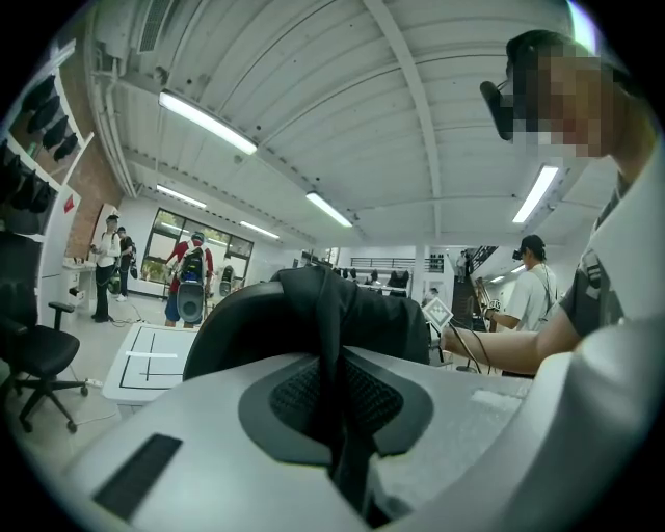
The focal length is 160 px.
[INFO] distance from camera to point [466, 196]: 183.6 cm
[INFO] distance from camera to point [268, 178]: 244.8 cm
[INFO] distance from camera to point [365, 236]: 440.2 cm
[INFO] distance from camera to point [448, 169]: 158.9 cm
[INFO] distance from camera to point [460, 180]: 167.6 cm
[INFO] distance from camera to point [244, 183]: 262.4 cm
